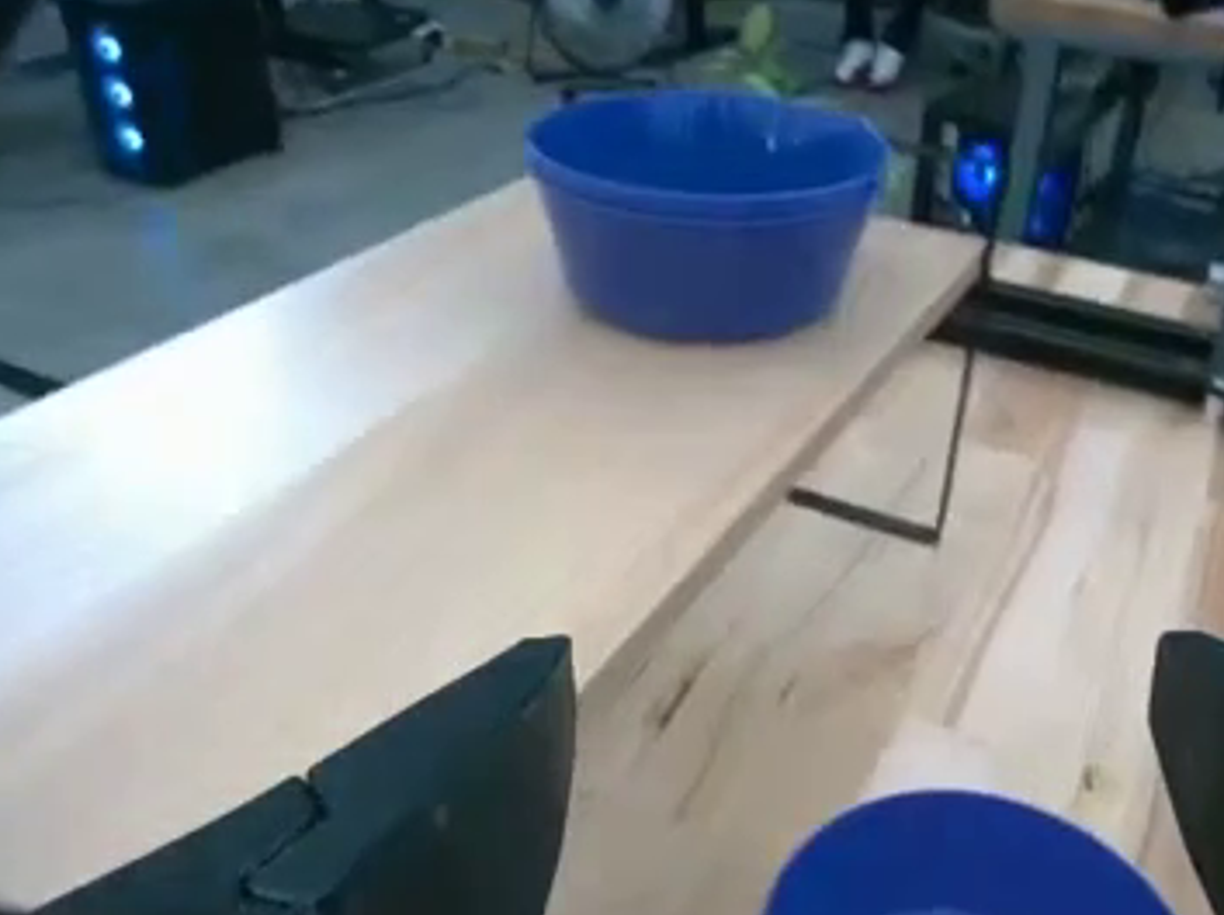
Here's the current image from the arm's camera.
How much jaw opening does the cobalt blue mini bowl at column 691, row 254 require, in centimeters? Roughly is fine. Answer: 10 centimeters
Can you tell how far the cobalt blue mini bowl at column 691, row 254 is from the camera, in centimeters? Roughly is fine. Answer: 35 centimeters
